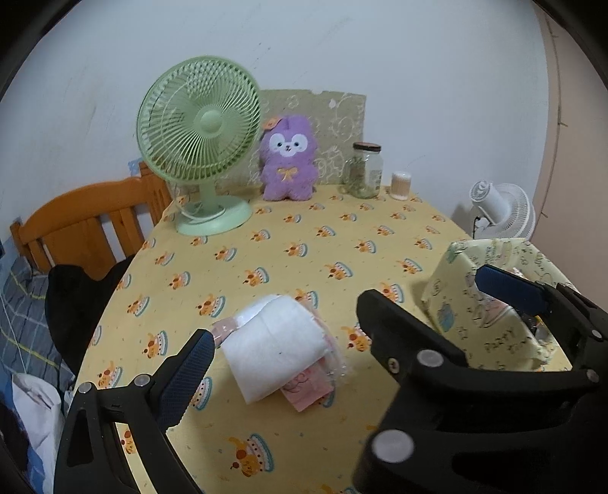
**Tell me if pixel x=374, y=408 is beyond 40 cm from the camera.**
No

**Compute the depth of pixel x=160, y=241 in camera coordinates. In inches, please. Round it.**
Approx. 16 in

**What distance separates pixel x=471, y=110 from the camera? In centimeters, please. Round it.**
Approx. 54 cm

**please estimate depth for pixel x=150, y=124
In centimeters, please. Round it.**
Approx. 23 cm

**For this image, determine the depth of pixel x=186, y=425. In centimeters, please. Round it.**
Approx. 15 cm

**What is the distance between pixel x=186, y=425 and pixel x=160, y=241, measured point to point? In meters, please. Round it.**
Approx. 0.36 m

